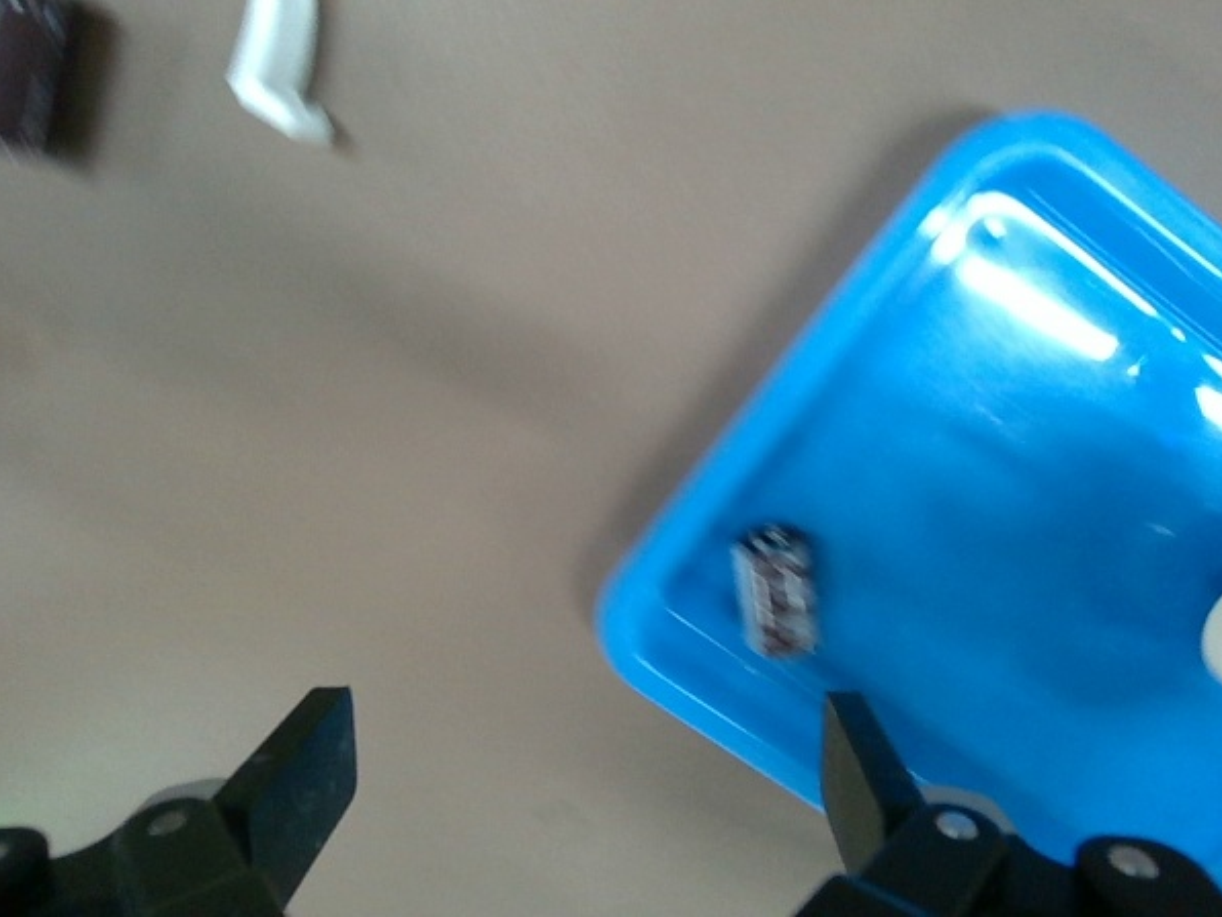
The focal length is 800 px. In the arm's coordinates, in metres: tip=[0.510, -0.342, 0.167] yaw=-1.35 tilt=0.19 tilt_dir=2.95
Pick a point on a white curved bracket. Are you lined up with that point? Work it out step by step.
White curved bracket: pixel (269, 74)
Going straight down, the gripper lands at: (644, 475)
Gap right in the image ≈ -0.129 m
Gap up in the image ≈ 0.156 m
Image right, in the arm's axes = (cos(yaw), sin(yaw)) = (cos(-1.35), sin(-1.35)) = (0.219, -0.976)
Image up, in the arm's axes = (-sin(yaw), cos(yaw)) = (0.976, 0.219)
Move = gap right * image right + gap up * image up = -0.129 * (0.219, -0.976) + 0.156 * (0.976, 0.219) = (0.124, 0.160) m
Goal = tip + move = (0.510, -0.342) + (0.124, 0.160) = (0.634, -0.182) m
Length of the move = sqrt(0.124^2 + 0.160^2) = 0.202 m
Lined up (within 0.02 m)? 0.202 >= 0.02, so no
